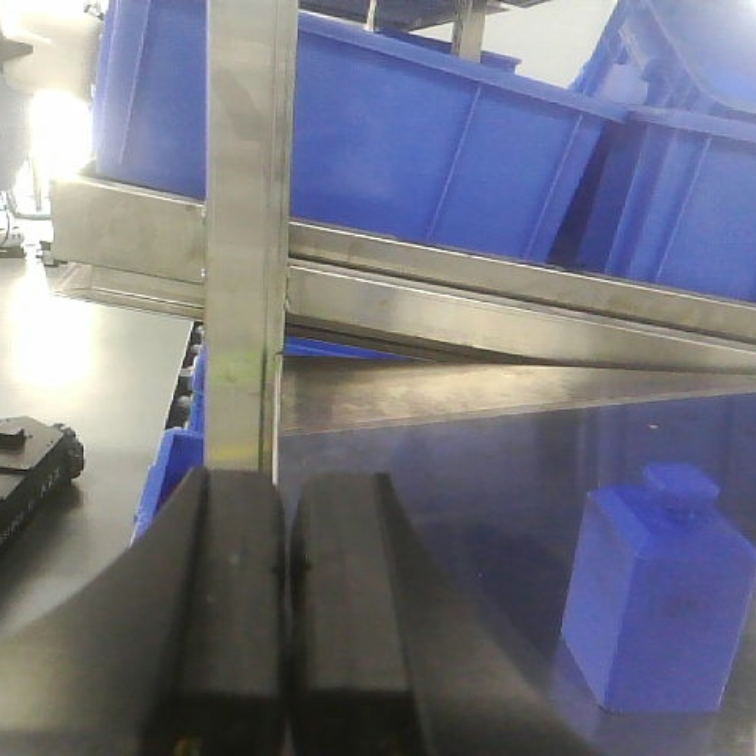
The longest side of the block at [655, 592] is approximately 3.6 inches.
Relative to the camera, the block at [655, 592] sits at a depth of 10.4 inches.
